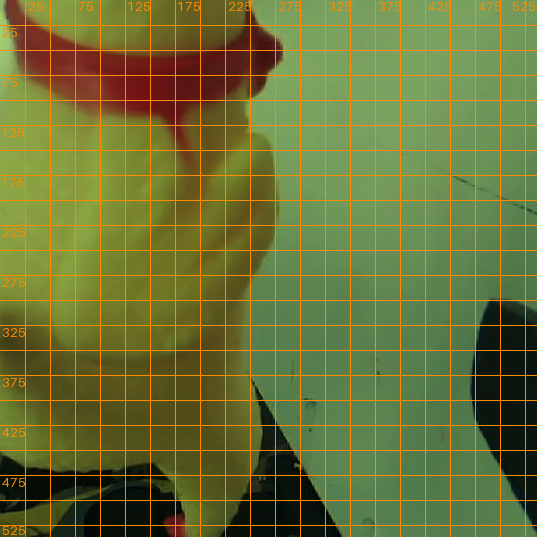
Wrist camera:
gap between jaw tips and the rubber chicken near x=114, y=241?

3.9 centimetres.

